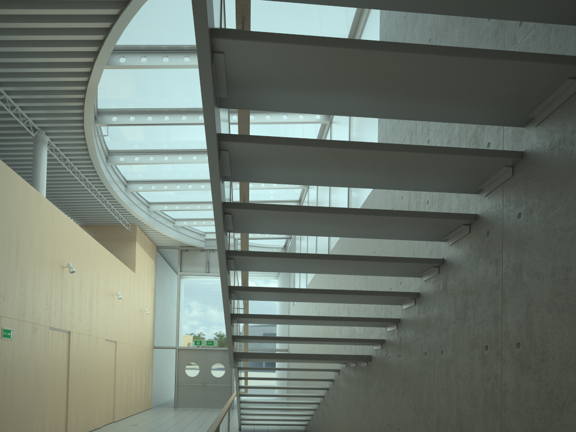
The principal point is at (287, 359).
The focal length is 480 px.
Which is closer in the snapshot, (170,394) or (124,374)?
(124,374)

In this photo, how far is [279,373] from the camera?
55.9ft

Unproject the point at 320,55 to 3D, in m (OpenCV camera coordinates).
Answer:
(0.13, -1.19, 1.88)

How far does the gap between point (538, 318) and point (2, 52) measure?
708 cm

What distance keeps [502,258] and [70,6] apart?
218 inches

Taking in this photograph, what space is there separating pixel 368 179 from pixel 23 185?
6.28 m

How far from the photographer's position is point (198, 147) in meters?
9.99

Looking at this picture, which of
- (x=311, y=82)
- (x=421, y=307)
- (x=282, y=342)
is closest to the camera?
(x=311, y=82)

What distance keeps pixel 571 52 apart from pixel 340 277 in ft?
17.3

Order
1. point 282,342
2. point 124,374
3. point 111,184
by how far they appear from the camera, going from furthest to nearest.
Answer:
1. point 124,374
2. point 111,184
3. point 282,342

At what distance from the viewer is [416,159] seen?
2.42 metres

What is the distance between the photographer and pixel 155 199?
518 inches

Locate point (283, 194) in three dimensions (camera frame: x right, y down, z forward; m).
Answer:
(-0.12, -4.54, 13.21)

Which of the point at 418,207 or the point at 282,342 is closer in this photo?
the point at 418,207

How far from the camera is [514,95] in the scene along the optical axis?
6.96ft

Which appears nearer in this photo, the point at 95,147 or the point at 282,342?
the point at 282,342

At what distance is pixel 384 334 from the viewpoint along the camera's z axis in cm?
480

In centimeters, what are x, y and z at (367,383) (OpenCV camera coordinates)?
(90, 28, 546)

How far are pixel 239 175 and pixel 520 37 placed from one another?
5.25ft

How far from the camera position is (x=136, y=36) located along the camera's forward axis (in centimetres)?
645

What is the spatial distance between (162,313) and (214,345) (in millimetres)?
2131

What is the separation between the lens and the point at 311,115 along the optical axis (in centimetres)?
867

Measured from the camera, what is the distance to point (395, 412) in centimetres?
438
